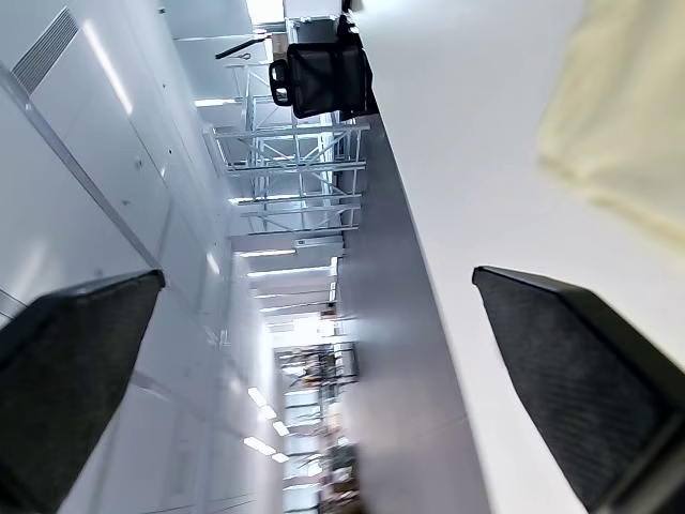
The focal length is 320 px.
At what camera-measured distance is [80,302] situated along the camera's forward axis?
0.065m

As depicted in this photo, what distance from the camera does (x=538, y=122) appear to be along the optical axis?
29.3cm

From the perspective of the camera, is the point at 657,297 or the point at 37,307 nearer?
the point at 37,307

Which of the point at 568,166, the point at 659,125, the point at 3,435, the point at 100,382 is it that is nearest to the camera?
the point at 3,435

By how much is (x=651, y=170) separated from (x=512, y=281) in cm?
19.5

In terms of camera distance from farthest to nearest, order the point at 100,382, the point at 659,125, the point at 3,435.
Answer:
the point at 659,125, the point at 100,382, the point at 3,435

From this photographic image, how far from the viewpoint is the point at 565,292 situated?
0.206 feet

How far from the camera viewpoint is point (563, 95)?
0.859 feet

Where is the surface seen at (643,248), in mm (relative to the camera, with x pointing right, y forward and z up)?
(186, 200, 14)

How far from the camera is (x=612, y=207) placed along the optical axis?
22.1cm

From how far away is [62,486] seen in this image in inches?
2.28

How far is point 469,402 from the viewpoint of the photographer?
45.0cm

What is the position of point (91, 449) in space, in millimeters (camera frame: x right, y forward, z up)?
(-52, 67, -37)

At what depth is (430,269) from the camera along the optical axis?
1.965 feet

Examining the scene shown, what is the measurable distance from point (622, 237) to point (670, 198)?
0.122ft

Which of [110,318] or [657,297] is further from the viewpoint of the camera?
[657,297]

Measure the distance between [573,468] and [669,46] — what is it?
24.4 cm

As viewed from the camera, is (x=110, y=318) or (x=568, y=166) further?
(x=568, y=166)

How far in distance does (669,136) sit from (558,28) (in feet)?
0.478

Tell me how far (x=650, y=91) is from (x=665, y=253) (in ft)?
0.317

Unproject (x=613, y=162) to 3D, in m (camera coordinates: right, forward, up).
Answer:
(0.183, 0.218, 0.074)

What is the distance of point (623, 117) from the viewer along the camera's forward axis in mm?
209
